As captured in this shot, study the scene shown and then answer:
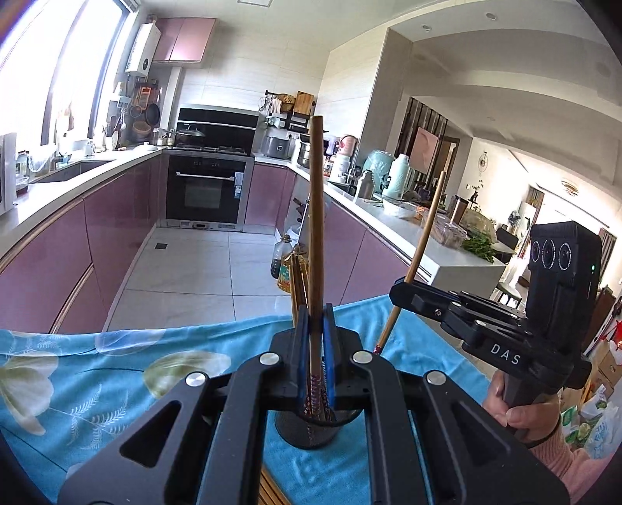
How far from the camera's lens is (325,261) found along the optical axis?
1428mm

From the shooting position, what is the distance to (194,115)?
2064 millimetres

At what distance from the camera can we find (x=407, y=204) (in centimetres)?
105.4

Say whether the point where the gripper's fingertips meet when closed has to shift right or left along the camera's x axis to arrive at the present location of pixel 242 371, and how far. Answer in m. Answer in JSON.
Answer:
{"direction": "left", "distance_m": 0.024}

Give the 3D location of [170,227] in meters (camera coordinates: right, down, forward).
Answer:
(-1.482, -0.237, 2.153)

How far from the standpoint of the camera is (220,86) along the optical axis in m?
2.09

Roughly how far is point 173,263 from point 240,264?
0.57m

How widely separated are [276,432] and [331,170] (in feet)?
6.00

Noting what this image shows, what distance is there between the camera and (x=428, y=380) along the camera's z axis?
0.216 feet

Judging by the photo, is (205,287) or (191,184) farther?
(191,184)

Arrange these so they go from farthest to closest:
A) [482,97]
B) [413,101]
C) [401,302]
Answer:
[413,101]
[482,97]
[401,302]

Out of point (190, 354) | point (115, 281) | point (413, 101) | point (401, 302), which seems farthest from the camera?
point (413, 101)

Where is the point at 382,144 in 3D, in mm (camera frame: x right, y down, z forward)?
(561, -863, 1757)

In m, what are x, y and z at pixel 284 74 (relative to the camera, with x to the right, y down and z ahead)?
(-0.345, -2.082, 2.241)

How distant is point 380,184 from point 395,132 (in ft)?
6.93

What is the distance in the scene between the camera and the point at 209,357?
315 millimetres

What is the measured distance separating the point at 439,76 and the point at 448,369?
309.8 centimetres

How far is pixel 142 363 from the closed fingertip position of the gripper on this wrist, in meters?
0.31

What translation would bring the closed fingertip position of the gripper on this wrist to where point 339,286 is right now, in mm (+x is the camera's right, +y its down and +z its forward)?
(138, 155, 1131)

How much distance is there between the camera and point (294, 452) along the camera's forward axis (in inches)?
8.48

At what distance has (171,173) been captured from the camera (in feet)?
6.25

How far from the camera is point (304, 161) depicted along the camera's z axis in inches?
81.69

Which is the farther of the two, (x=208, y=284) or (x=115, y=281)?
(x=208, y=284)

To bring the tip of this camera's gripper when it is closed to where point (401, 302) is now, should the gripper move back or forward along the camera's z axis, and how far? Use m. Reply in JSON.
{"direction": "forward", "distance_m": 0.034}

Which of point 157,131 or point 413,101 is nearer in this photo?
point 157,131

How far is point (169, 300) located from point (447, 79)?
3.45 metres

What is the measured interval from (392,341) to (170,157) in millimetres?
2310
